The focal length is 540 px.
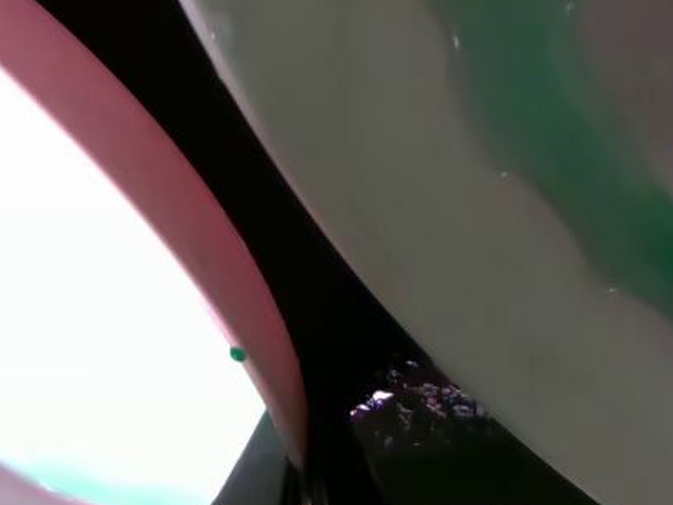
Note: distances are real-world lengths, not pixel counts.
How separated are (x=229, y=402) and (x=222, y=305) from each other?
3.6 cm

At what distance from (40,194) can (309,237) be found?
45 millimetres

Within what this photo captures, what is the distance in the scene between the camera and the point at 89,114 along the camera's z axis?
0.213 feet

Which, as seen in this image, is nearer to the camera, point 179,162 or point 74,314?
point 179,162

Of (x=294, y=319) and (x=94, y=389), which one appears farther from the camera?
(x=94, y=389)

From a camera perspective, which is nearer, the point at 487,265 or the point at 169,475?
the point at 487,265

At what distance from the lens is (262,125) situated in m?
0.063

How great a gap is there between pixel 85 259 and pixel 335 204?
1.95 inches

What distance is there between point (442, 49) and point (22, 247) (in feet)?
0.265

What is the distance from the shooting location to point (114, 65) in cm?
6.8

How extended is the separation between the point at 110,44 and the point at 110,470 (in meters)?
0.115

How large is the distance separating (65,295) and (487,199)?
79 millimetres

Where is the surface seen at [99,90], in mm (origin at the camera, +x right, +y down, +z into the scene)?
(-30, -20, 66)

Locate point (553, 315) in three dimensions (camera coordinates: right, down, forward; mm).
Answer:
(26, 8, 67)

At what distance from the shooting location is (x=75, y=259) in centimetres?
9.1

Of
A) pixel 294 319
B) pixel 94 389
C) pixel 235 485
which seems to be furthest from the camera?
pixel 94 389

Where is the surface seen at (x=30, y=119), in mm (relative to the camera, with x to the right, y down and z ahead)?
(-45, -19, 75)

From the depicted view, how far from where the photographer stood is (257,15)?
0.183 ft

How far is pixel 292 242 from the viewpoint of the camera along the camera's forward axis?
78 mm

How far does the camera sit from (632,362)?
68 millimetres

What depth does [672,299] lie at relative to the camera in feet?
0.208

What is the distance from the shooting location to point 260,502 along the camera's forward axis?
2.37 inches

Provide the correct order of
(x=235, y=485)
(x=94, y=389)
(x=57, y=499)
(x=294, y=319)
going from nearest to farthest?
(x=235, y=485), (x=294, y=319), (x=94, y=389), (x=57, y=499)
